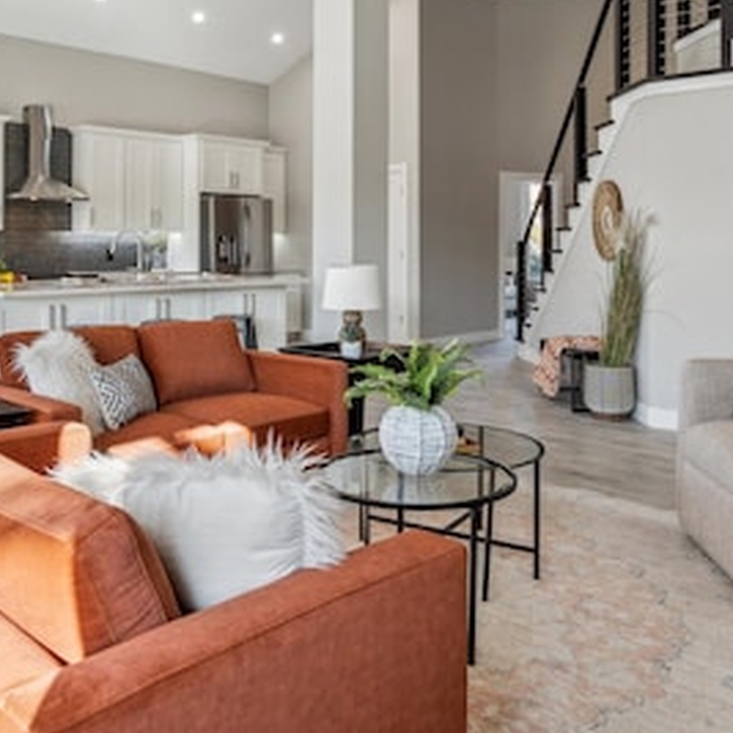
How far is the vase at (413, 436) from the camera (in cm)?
279.5
